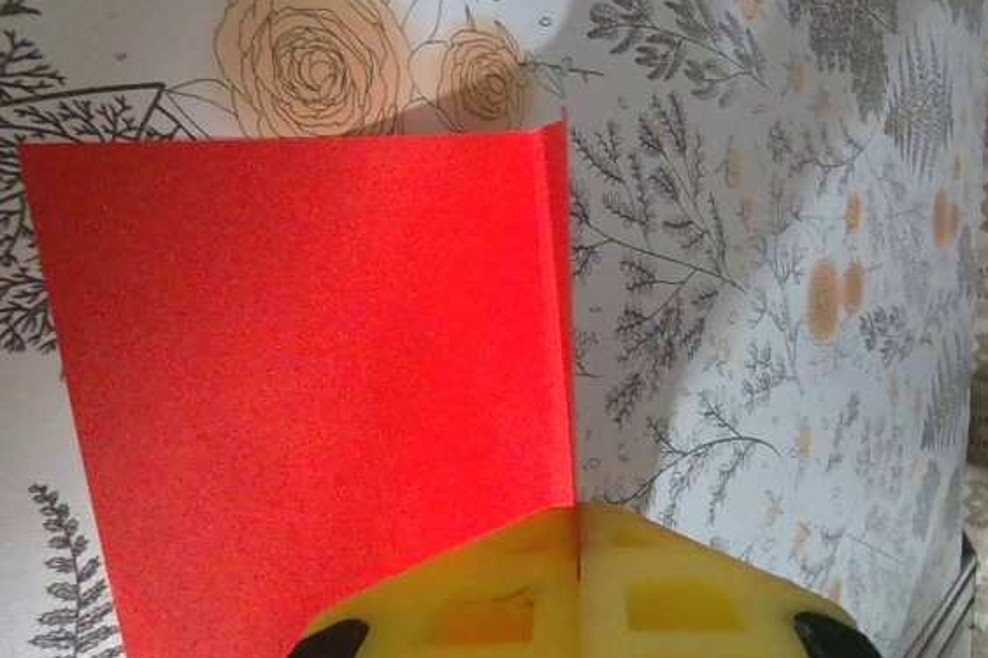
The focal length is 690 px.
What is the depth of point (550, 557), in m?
0.076
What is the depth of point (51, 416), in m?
0.101
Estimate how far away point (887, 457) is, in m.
0.417
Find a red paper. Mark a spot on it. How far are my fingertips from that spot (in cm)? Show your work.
Where the fingertips would meet: at (580, 540), depth ≈ 9.4 cm
Red paper: at (313, 332), depth ≈ 12.7 cm
Ahead = object depth − fingertip depth = 12.7 − 9.4 = 3.3 cm
Right of the fingertips ≈ -4.9 cm
Down from the fingertips ≈ -2.7 cm
Straight-line distance = √(ahead² + right² + down²) = √(3.3² + (-4.9)² + (-2.7)²) = 6.5 cm
